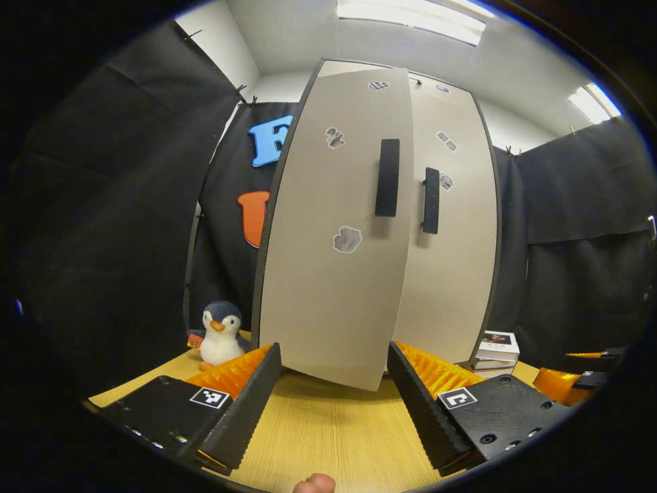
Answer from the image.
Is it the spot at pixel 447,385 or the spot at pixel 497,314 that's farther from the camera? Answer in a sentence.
Out of the spot at pixel 447,385 and the spot at pixel 497,314, the one further from the camera is the spot at pixel 497,314.
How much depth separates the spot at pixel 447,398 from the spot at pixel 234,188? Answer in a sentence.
The camera's distance to the spot at pixel 234,188 is greater than its distance to the spot at pixel 447,398 by 74.4 cm.
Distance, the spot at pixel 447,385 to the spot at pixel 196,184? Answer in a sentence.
The vector from the spot at pixel 447,385 to the spot at pixel 196,184 has a length of 93.5 cm.
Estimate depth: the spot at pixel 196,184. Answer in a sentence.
The spot at pixel 196,184 appears at a camera distance of 71.8 cm.
